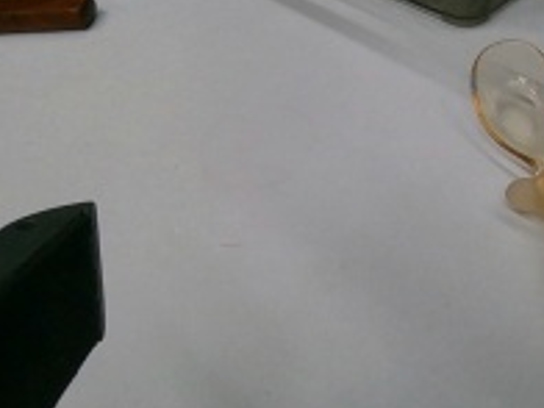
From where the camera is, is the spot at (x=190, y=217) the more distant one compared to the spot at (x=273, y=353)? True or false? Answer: true
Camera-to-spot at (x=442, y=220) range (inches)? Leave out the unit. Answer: 6.5
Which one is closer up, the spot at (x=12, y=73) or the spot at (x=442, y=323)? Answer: spot at (x=442, y=323)
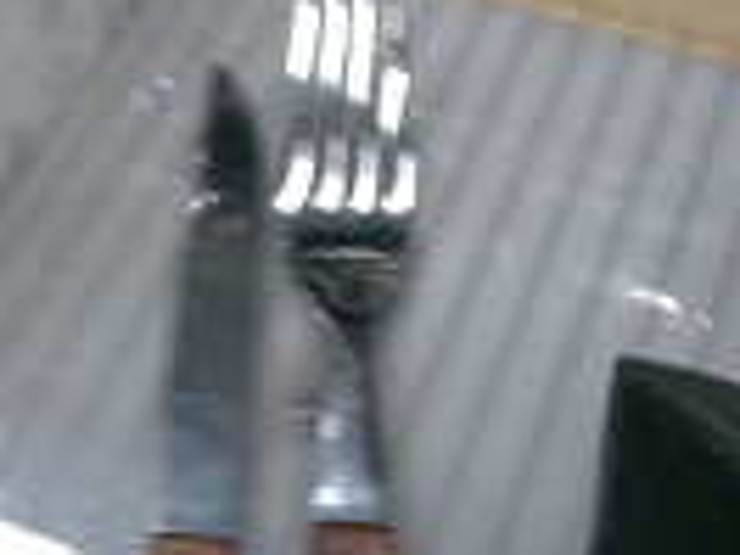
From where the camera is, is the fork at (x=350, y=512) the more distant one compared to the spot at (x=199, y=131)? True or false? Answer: false
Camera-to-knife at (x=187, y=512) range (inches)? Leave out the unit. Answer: 7.6
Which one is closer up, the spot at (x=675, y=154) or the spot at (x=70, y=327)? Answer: spot at (x=70, y=327)
